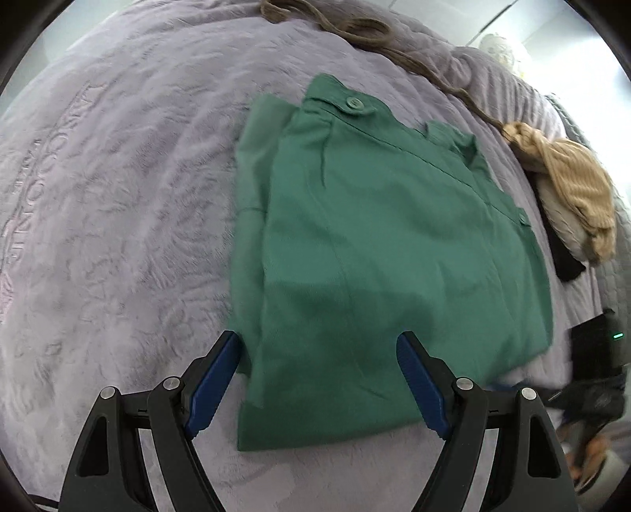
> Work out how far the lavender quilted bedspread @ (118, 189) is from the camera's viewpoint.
Around 12.0 cm
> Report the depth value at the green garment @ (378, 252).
Around 15.3 cm
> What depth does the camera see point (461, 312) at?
Around 18.2 cm
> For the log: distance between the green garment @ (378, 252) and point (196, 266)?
Around 11.3 cm
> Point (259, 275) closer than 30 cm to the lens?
Yes
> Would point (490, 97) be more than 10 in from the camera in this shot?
Yes
